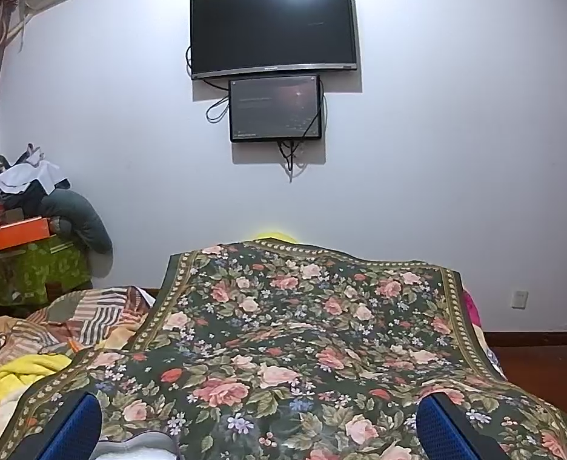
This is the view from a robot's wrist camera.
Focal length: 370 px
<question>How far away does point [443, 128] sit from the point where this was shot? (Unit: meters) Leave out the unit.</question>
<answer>1.52</answer>
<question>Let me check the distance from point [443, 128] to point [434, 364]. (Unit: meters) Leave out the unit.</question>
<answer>1.21</answer>
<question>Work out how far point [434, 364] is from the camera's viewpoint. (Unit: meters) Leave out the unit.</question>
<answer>0.63</answer>
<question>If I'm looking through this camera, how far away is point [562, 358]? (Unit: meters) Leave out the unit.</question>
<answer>1.47</answer>
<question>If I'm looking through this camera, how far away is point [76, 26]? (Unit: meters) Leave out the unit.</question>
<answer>1.65</answer>
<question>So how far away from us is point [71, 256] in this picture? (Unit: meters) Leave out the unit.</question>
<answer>1.66</answer>
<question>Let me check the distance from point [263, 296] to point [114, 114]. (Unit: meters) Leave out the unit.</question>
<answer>1.39</answer>
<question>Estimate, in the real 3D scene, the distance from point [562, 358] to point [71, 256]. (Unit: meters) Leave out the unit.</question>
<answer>2.59</answer>
